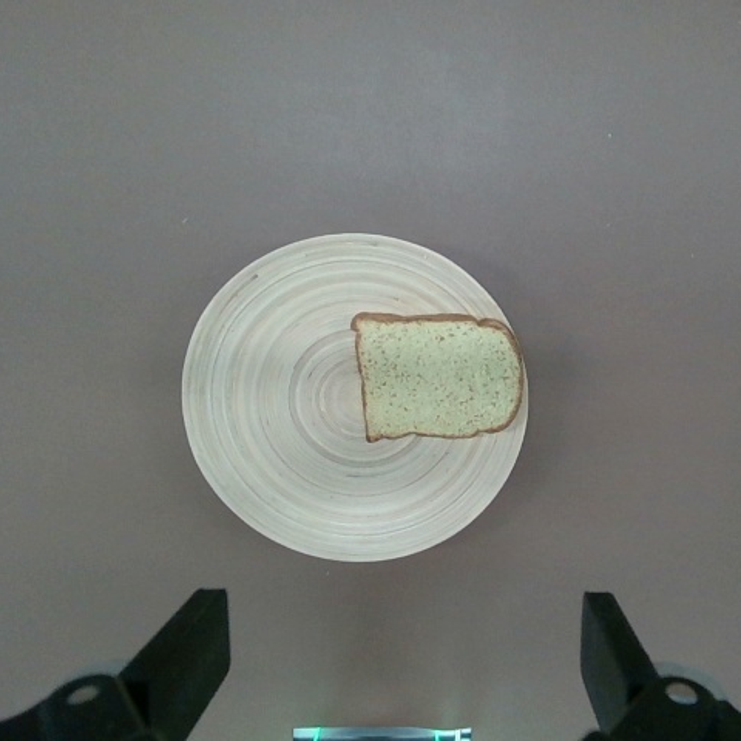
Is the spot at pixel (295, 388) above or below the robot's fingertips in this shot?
Above.
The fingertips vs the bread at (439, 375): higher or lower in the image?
Lower.
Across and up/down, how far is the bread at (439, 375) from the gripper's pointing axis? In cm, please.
right: 0.3, up: 3.2
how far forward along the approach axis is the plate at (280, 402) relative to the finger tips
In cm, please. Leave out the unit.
38.2
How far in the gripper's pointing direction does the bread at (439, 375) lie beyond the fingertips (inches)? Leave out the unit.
14.0
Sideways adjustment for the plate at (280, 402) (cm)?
left: 14.2
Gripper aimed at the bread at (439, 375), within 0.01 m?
No.
